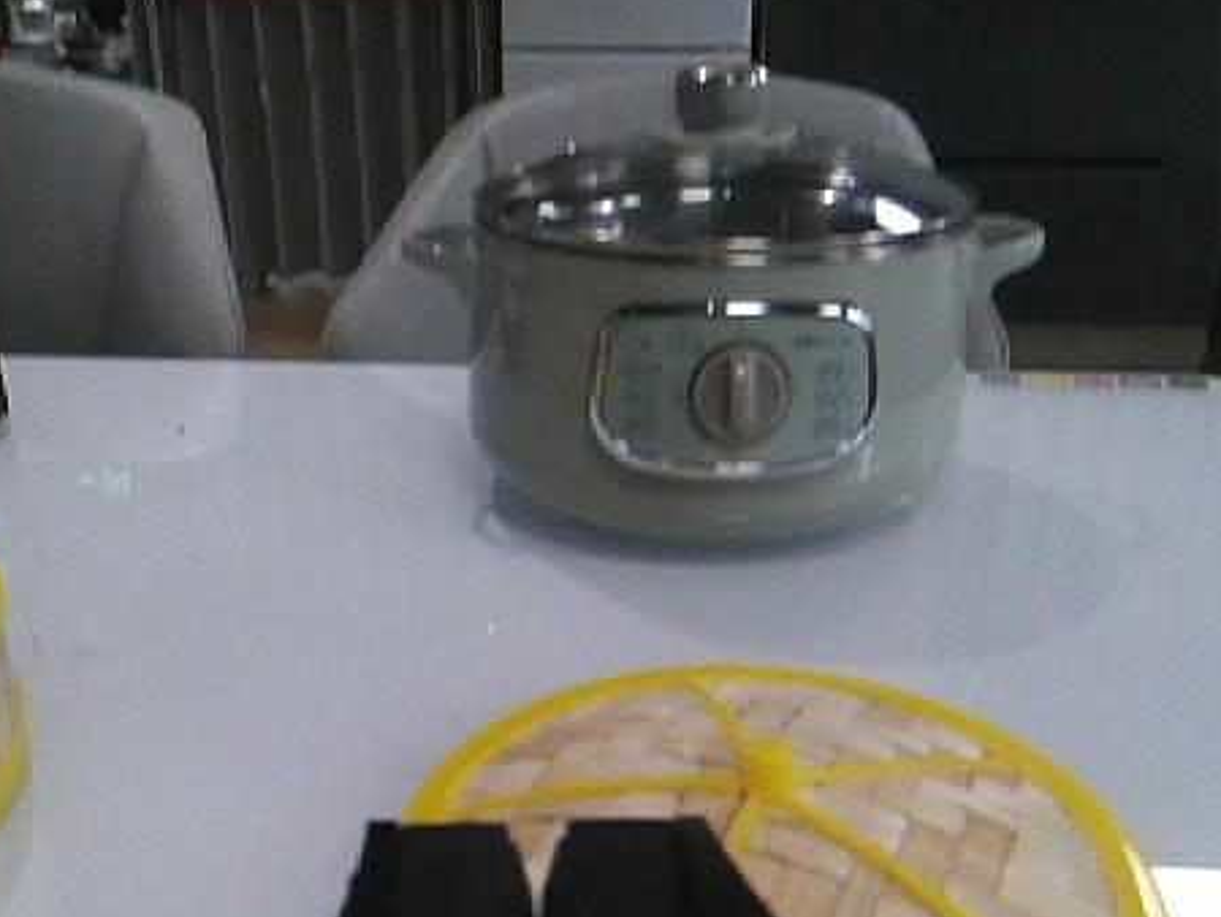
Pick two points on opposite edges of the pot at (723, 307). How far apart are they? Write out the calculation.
Physical size ~ 25.8 cm
Edge pixels: (478, 190), (949, 453)
Size in the image = sqrt((949 - 478)**2 + (453 - 190)**2) = 539 px
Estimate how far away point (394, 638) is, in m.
0.55
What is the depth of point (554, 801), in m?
0.39
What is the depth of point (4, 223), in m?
1.03
